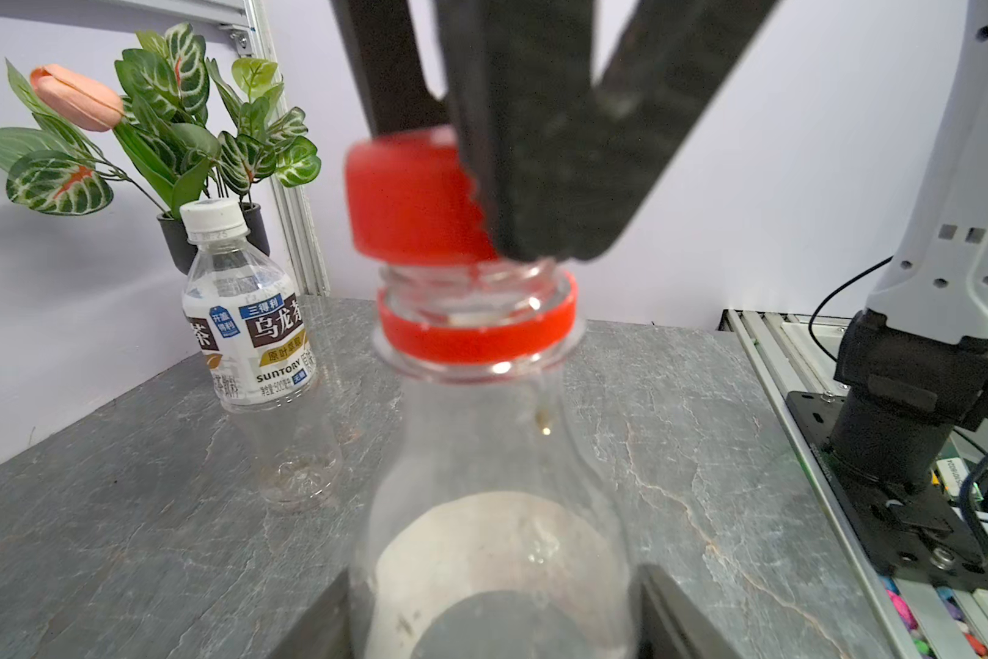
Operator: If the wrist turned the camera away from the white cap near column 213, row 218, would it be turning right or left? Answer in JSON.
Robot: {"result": "right"}
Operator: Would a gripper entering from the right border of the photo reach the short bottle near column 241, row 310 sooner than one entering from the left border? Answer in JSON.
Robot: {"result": "no"}
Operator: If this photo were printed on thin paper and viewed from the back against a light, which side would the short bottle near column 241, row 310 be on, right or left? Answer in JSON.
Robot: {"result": "right"}
